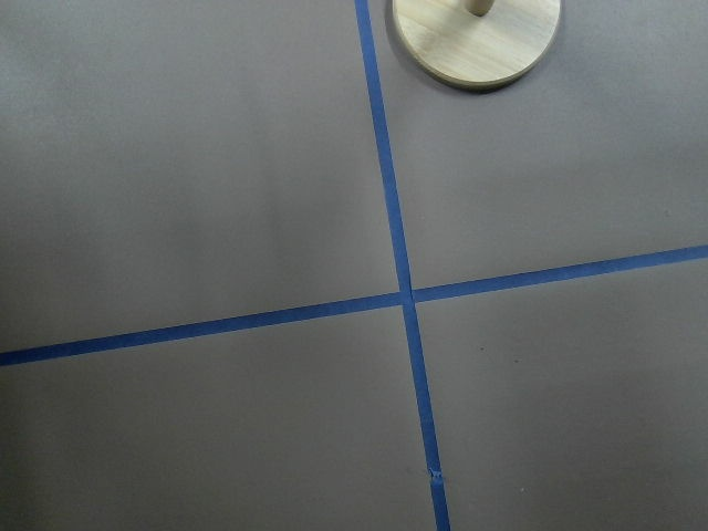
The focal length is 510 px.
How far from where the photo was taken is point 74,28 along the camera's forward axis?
387 millimetres

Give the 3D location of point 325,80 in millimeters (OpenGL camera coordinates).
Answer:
(-22, 142, -388)

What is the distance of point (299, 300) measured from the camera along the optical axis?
15.04 inches

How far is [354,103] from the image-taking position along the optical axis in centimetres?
38.8

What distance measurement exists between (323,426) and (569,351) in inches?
7.49

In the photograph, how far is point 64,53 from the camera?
0.39 m

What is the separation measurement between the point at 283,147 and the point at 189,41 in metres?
0.11

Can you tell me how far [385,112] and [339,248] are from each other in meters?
0.11

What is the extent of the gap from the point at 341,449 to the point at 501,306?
6.25 inches

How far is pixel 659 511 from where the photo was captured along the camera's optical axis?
1.243 ft

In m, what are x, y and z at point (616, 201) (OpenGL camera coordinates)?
(0.197, 0.050, -0.387)

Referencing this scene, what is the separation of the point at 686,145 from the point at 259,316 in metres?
0.35

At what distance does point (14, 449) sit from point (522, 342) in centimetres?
38.2

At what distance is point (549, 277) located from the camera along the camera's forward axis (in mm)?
385

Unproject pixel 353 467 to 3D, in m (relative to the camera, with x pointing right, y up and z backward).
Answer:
(-0.001, -0.146, -0.378)

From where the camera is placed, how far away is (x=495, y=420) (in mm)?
380

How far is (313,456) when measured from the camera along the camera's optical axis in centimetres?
37.8

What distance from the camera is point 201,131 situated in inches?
15.18
